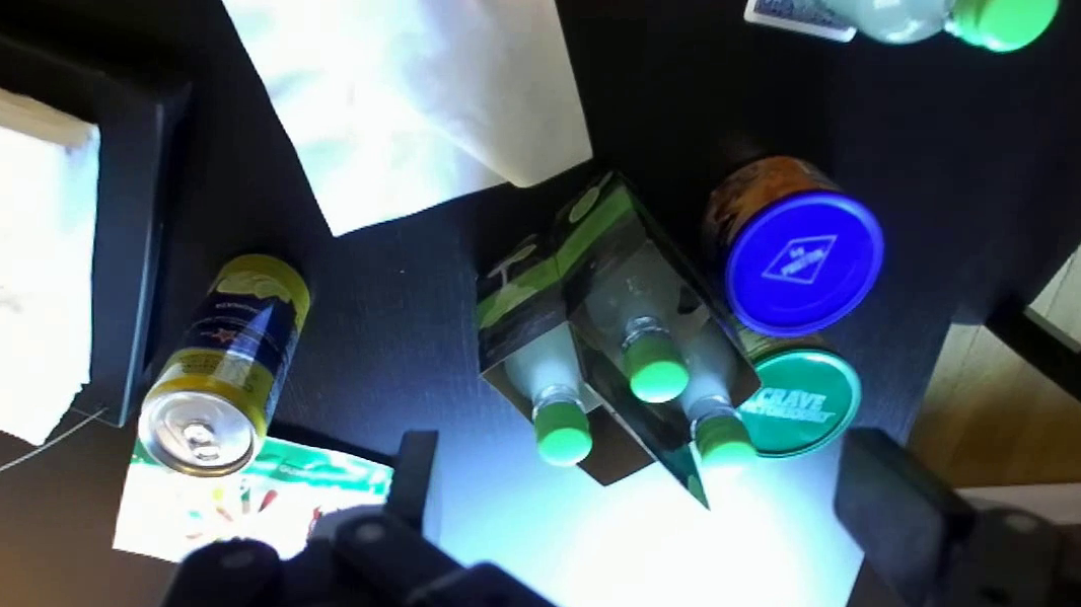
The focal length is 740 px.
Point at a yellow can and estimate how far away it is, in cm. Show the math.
Location: (212, 396)
Endpoints: (182, 342), (280, 391)
Size in the image = sqrt((280 - 182)^2 + (391 - 342)^2) = 110 px
Physical size ≈ 5.3 cm
Depth = focal length * physical size / size in the image = 740 * 5.3 / 110 = 35.7 cm
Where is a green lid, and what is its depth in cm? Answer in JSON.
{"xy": [798, 411], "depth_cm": 47.1}
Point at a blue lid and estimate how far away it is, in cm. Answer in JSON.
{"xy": [803, 267], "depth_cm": 40.9}
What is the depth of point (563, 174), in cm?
43.5
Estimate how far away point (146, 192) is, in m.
0.392
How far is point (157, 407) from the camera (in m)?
0.346
